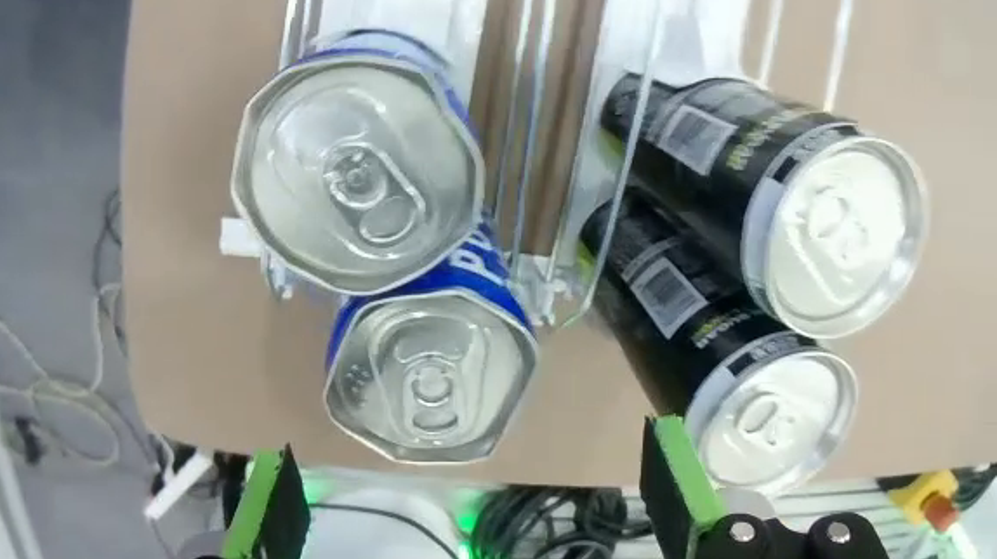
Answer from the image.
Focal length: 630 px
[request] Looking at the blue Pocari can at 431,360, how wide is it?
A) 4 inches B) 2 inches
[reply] B) 2 inches
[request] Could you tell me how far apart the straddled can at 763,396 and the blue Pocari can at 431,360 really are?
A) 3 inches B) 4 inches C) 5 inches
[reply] B) 4 inches
